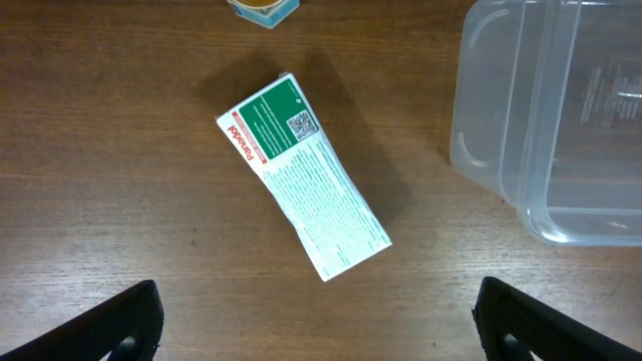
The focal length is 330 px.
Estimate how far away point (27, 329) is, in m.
0.23
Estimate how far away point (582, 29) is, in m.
0.21
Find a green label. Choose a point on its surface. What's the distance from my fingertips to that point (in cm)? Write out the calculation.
Where the fingertips would meet: at (318, 297), depth: about 9.5 cm
Green label: at (277, 116), depth: about 18.5 cm
Forward = object depth - fingertip depth = 18.5 - 9.5 = 9.0 cm
Right of the fingertips: about -2.4 cm
Down from the fingertips: about -7.1 cm
Distance = sqrt(forward^2 + right^2 + down^2) = sqrt(9.0^2 + (-2.4)^2 + (-7.1)^2) = 11.7 cm
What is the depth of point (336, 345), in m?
0.25
